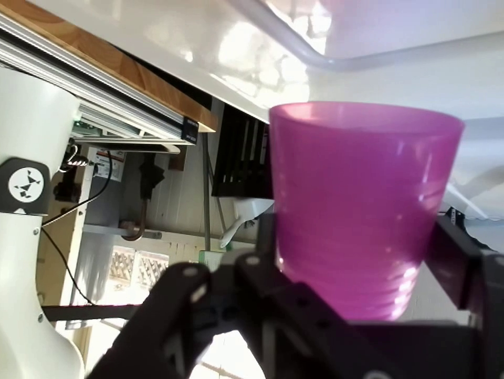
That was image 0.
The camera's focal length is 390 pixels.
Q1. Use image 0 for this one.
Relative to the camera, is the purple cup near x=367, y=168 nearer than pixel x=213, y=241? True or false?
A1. true

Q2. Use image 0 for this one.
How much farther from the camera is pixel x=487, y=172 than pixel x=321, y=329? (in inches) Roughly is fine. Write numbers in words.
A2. eleven inches

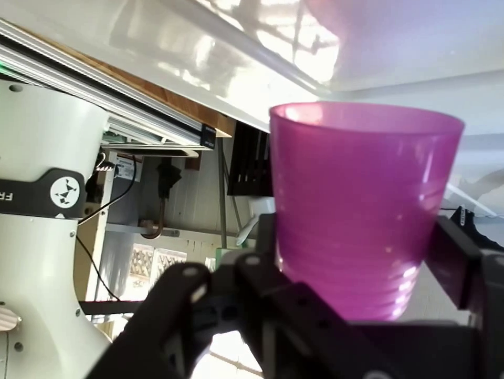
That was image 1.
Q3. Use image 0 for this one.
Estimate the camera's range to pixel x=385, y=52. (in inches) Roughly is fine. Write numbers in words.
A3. seven inches

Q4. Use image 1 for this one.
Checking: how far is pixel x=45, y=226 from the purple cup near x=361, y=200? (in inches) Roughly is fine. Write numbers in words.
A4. seventeen inches

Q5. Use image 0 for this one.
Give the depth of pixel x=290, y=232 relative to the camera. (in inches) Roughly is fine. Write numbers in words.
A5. six inches

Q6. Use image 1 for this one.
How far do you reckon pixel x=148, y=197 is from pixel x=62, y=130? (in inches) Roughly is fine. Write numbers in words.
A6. sixty-eight inches

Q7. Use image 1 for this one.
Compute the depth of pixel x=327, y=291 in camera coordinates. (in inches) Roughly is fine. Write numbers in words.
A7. six inches

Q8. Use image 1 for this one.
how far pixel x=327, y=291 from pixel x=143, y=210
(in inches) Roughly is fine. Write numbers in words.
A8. eighty-four inches

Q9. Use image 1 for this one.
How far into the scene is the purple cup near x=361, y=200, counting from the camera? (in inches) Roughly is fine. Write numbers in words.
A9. five inches

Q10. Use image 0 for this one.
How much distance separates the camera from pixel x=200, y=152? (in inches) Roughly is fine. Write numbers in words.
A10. seventy-five inches

